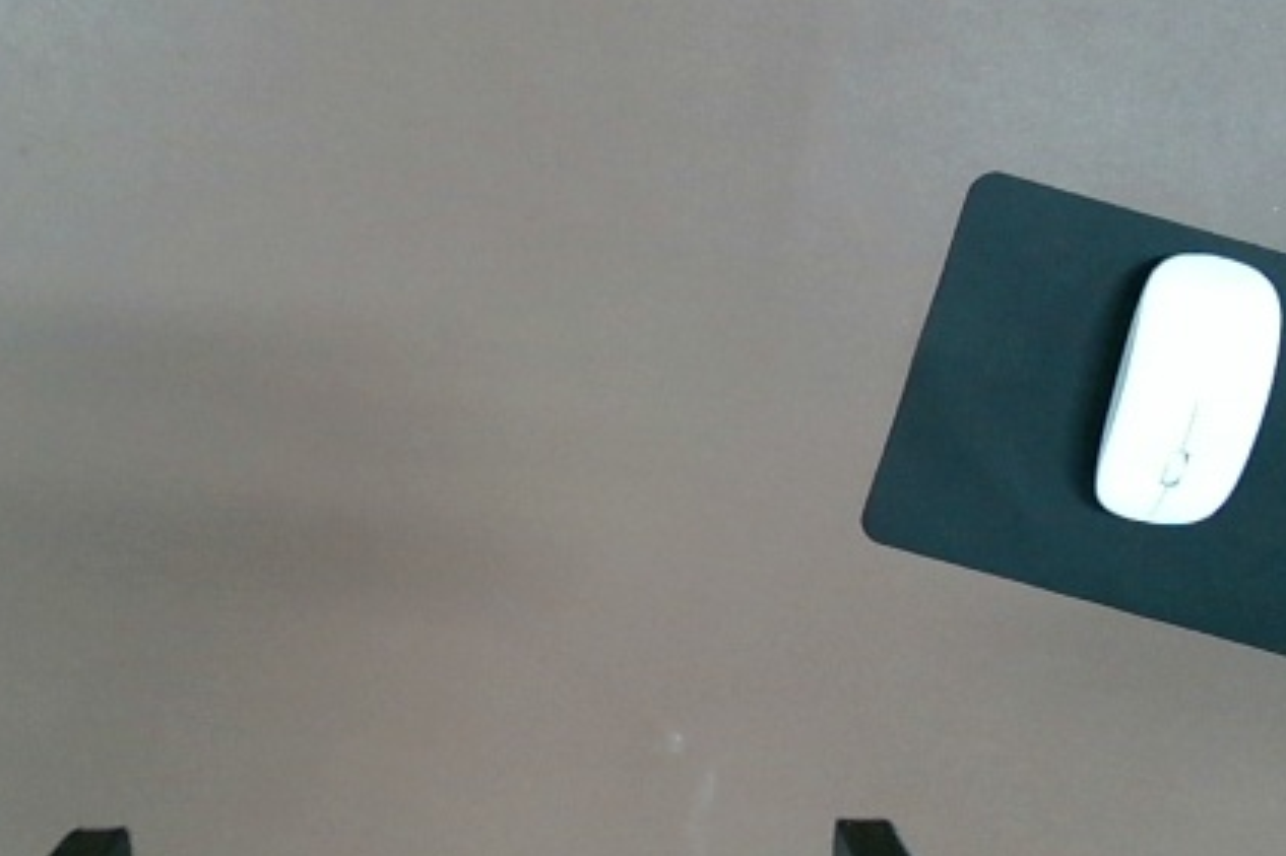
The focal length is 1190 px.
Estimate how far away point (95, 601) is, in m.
0.53
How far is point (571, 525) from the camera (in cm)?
51.3
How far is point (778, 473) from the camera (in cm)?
50.5
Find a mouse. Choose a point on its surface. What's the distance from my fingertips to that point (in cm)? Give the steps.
Where the fingertips would meet: at (490, 846), depth ≈ 16.4 cm
Mouse: at (1183, 431), depth ≈ 47.1 cm
Ahead = object depth - fingertip depth = 47.1 - 16.4 = 30.7 cm
Right of the fingertips ≈ 25.9 cm
Down from the fingertips ≈ -5.0 cm
Distance = sqrt(ahead^2 + right^2 + down^2) = sqrt(30.7^2 + 25.9^2 + (-5.0)^2) = 40.5 cm
